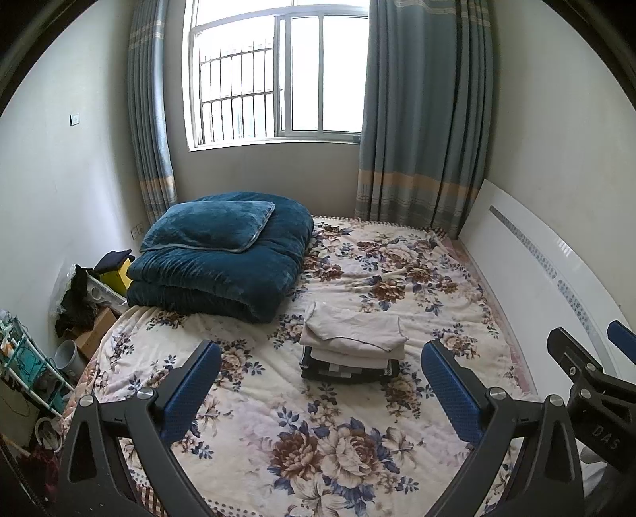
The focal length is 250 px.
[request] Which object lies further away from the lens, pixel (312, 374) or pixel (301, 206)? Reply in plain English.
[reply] Between pixel (312, 374) and pixel (301, 206), the one lying at greater depth is pixel (301, 206).
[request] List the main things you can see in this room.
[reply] Bed, folded blanket, pillow, folded clothes, curtains, window, headboard, storage rack, gripper
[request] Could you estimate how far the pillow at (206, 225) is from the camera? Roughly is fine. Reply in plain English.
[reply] The distance between the lens and the pillow at (206, 225) is 96 centimeters.
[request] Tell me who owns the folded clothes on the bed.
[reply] I can't tell who owns the folded clothes from a photo.
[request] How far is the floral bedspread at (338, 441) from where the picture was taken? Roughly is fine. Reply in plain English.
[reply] The range from the camera to the floral bedspread at (338, 441) is 54 centimeters.
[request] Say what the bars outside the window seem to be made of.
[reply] Metal
